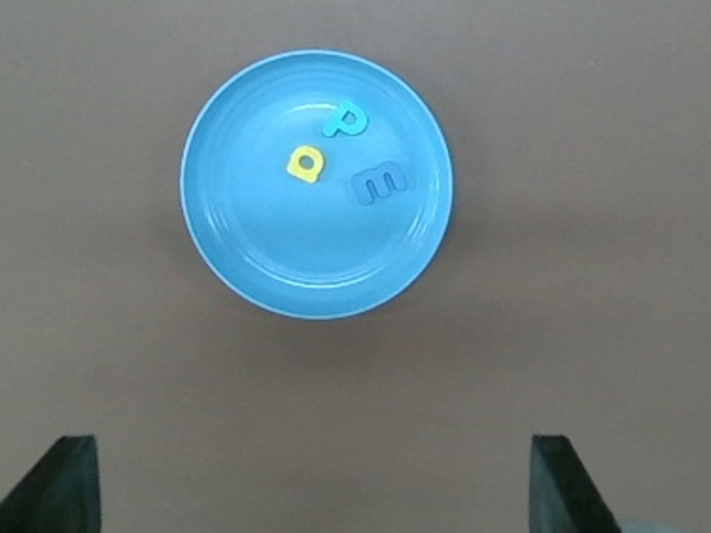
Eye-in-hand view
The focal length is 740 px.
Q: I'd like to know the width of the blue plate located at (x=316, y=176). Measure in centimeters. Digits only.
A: 19.5
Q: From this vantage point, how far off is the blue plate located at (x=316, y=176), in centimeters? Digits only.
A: 54.7
